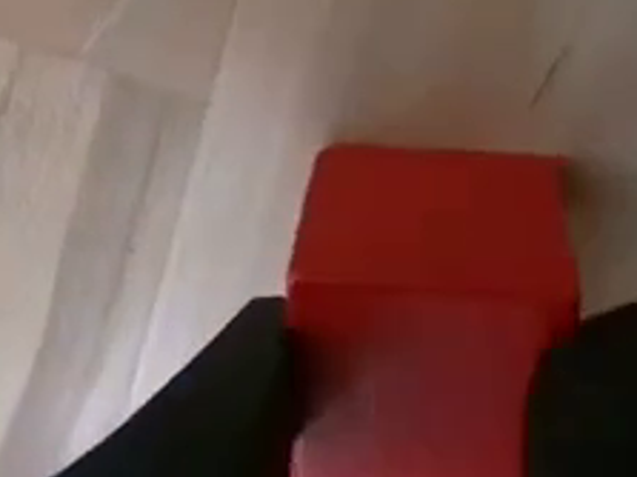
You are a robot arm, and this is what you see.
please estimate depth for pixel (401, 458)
0.102 meters
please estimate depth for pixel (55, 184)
0.123 meters
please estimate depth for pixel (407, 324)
0.094 meters
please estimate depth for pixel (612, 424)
0.076 meters
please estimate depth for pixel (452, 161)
0.111 meters
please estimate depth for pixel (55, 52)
0.112 meters
